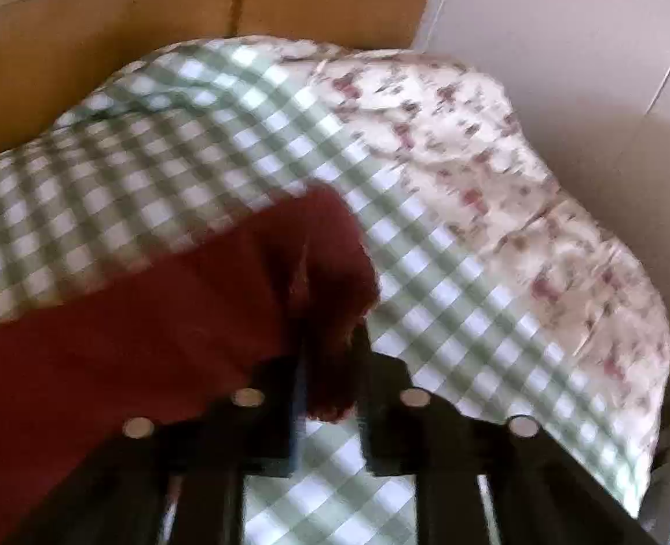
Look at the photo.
How much farther the point at column 540, row 364 is than the point at column 107, row 264 from the camera: 27 millimetres.
Between the point at column 568, row 6 and the point at column 158, row 106, the one closer to the camera is the point at column 158, row 106.
Of the point at column 31, row 148 and the point at column 160, row 20, nearest the camera position is the point at column 31, row 148.
The point at column 329, row 75 is at a depth of 324 millimetres.
The vector from the point at column 540, row 364 to the point at column 160, row 20 has a length of 479 millimetres.
